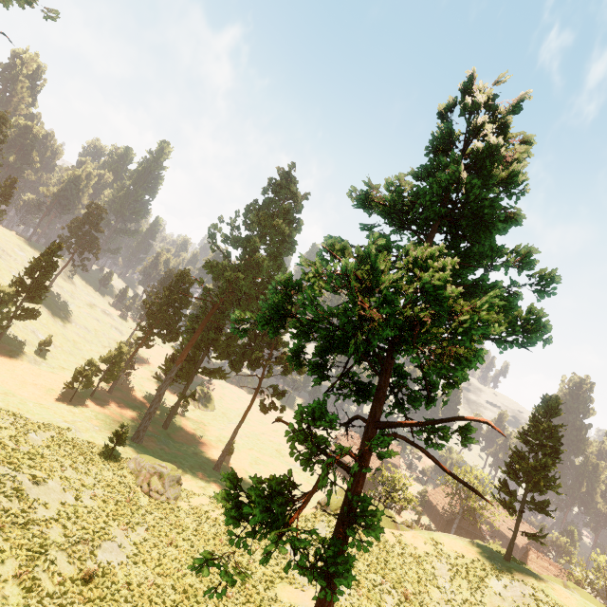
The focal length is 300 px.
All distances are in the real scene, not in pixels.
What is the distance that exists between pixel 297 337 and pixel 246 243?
32.2 m

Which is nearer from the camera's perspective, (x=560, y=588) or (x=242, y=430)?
(x=560, y=588)

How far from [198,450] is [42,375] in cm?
2489

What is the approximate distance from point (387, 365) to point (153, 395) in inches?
2564

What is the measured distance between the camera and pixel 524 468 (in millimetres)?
29578

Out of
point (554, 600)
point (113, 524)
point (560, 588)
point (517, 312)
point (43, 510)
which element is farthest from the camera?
point (560, 588)

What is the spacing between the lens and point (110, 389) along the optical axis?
167 feet

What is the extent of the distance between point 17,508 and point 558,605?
38314 millimetres

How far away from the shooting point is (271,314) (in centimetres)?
1004

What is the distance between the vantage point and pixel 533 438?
30.6m

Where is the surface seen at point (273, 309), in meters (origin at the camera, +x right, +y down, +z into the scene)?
(-0.94, 0.19, 9.50)

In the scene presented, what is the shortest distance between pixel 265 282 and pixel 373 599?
109ft

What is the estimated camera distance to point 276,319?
9.71 meters

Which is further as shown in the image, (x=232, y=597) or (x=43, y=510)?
(x=232, y=597)

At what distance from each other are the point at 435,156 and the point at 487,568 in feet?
115

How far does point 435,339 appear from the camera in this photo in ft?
22.8

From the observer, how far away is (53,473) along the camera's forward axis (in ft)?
68.0

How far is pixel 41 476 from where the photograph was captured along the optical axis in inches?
721

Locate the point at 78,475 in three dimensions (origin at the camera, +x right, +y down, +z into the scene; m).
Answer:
(-17.30, 13.22, 23.31)

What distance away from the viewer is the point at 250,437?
6788 centimetres

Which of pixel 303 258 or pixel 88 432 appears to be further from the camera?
pixel 88 432

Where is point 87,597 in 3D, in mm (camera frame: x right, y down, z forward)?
(-9587, 13042, 13484)

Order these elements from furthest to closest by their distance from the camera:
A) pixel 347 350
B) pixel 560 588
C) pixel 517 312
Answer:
pixel 560 588
pixel 347 350
pixel 517 312
